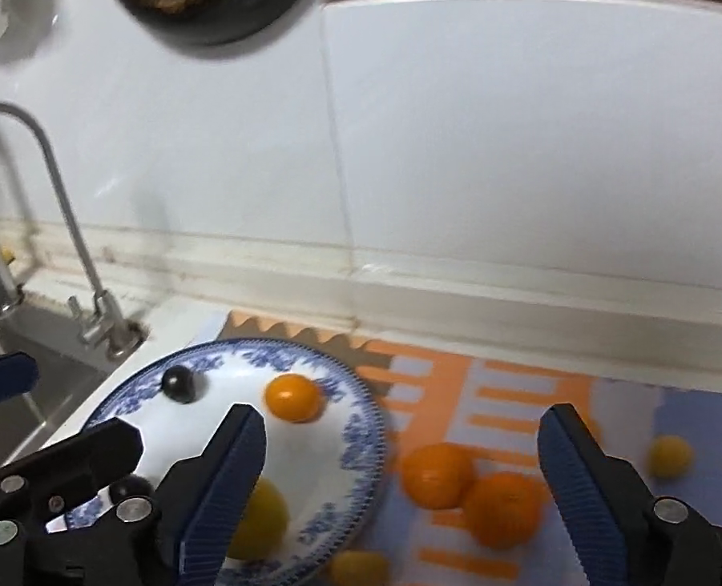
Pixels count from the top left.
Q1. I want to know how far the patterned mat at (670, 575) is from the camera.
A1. 2.1 inches

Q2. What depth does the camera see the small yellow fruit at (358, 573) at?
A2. 8.1 inches

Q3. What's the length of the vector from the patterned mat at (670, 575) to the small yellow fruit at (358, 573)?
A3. 7.1 inches

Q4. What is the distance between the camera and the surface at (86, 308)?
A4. 19.3 inches

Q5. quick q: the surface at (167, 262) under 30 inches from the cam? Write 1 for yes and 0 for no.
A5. 1

